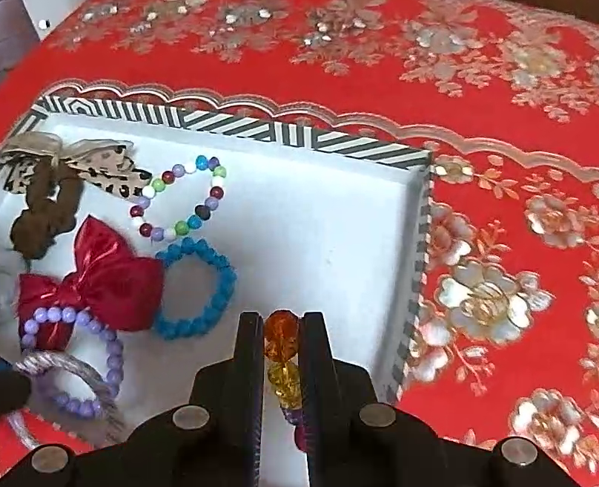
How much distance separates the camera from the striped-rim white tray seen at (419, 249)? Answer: 25.4 centimetres.
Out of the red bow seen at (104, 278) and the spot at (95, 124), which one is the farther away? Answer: The spot at (95, 124).
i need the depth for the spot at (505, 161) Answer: 32.3 centimetres.
